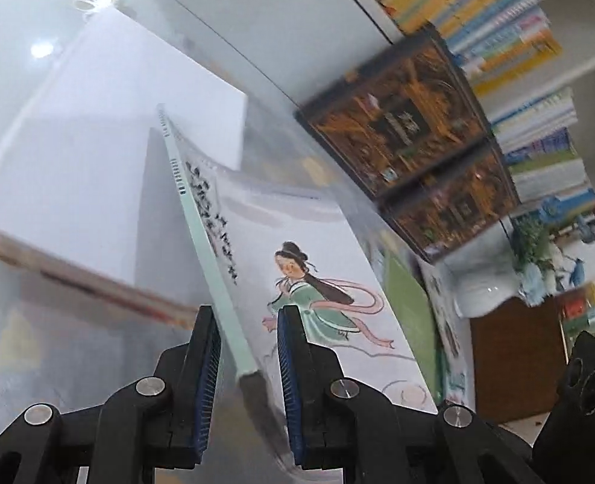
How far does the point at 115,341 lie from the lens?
0.199 meters

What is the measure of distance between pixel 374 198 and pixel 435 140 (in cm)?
14.0

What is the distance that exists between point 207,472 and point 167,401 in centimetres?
18.6

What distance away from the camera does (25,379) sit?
147mm

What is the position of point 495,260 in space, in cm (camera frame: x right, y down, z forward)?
(46.2, 4.8, 77.4)

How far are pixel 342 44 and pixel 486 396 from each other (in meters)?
0.788

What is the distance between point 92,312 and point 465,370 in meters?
0.688

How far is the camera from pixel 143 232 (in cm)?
18.4

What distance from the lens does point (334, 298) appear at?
0.696 feet

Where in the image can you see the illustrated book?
(301, 296)

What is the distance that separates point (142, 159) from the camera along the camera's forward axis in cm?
20.0

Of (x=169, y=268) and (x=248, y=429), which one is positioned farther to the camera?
(x=248, y=429)

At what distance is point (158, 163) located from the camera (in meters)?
0.209

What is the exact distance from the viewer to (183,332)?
0.239m

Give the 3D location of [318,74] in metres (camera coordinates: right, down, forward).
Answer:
(0.033, -0.225, 0.467)

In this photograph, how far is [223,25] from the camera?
16.15 inches

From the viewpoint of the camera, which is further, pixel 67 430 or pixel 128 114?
pixel 128 114

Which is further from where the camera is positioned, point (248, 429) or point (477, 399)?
point (477, 399)
